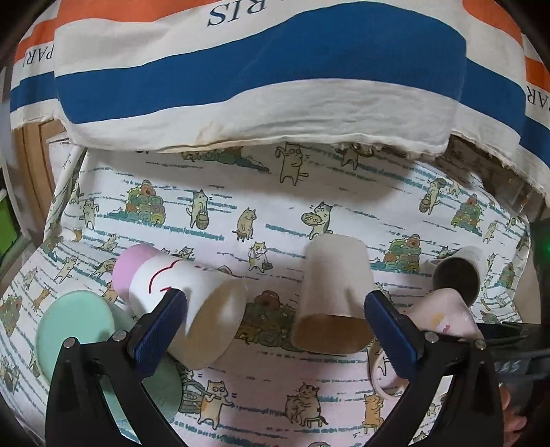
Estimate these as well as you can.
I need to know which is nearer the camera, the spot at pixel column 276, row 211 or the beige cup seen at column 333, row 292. the beige cup seen at column 333, row 292
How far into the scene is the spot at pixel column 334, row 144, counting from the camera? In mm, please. about 131 millimeters
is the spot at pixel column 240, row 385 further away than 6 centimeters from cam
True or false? true
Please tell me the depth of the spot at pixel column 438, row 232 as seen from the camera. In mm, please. about 255 millimeters
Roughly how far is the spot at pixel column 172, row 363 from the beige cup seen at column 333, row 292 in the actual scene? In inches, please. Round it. about 6 inches
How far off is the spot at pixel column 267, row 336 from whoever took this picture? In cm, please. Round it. about 18 centimeters
